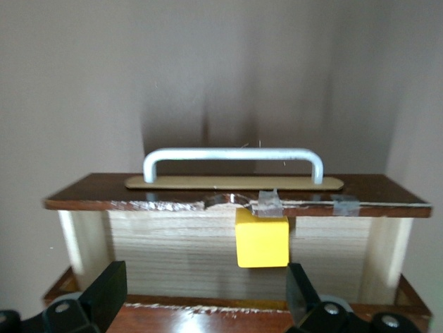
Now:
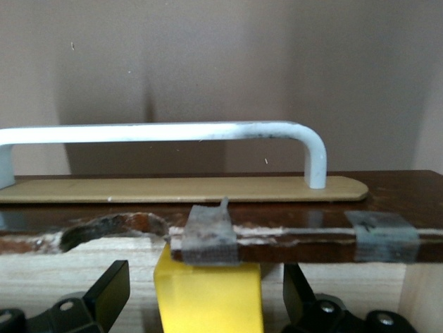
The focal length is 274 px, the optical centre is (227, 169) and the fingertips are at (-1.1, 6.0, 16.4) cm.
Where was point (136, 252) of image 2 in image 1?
[212, 219]
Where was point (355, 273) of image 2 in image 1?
[339, 233]
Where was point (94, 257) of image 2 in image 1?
[186, 221]
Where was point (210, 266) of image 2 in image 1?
[269, 217]
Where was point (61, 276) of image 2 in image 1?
[165, 233]
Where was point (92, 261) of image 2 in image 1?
[184, 224]
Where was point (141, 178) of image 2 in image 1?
[224, 177]
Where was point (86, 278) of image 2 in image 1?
[180, 234]
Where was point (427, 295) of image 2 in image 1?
[377, 243]
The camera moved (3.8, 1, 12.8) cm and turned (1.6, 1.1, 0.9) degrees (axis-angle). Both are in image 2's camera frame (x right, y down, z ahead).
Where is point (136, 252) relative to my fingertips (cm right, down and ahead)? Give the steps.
Match in image 1: (212, 219)
Lens distortion: small
Corrected for the turn = (212, 219) rotated by (-1.6, -1.1, -0.9) degrees = (207, 227)
Disparity in x = 207 - 136 = 71 px
Pixels from centre = 207 - 227 = -20 px
Depth = (focal length × move right - pixels from centre × move ahead) / disparity = (274 × 3.8 - (-20) × 12.8) / 71 = (1041.2 - (-256)) / 71 = 1297.2 / 71 = 18.3 cm
Right of the camera = (x - centre x) × depth / focal length = (136 - 227) × 18.3 / 274 = -6.1 cm
Down from the camera = (y - centre y) × depth / focal length = (252 - 169) × 18.3 / 274 = 5.5 cm
From the fingertips = (right, down, depth) - fingertips = (-6.1, 5.5, 18.3) - (-1.1, 6.0, 16.4) = (-5.0, -0.5, 1.9) cm
Between the fingers? no
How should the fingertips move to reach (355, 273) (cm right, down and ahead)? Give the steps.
Match in image 1: (339, 233)
Lens distortion: small
Corrected for the turn = (339, 233) rotated by (-1.6, -1.1, -0.9) degrees = (335, 239)
Disparity in y = 239 - 273 = -34 px
Pixels from centre = 239 - 169 = 70 px
Depth = (focal length × move down - pixels from centre × move ahead) / disparity = (274 × 1 - 70 × 12.8) / (-34) = (274 - 896) / (-34) = -622 / (-34) = 18.3 cm
Right of the camera ≈ 8.7 cm
Down from the camera ≈ 7.0 cm
From the fingertips = (right, down, depth) - fingertips = (8.7, 7.0, 18.3) - (-1.1, 6.0, 16.4) = (9.8, 1.0, 1.9) cm
Between the fingers? no
